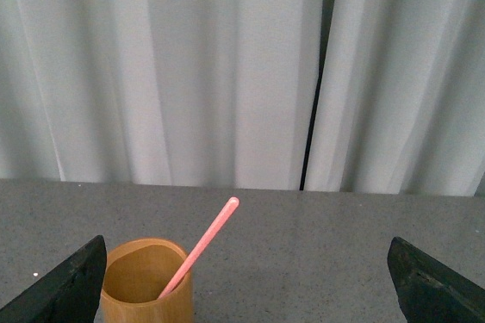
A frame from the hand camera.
Q: In this image, is the chopstick @ (202,246) less than 0.3 m from the tips of the fingers? True or false?
A: True.
Q: In this image, is the holder @ (147,307) less than 0.11 m from the tips of the fingers? True or false?
A: False.
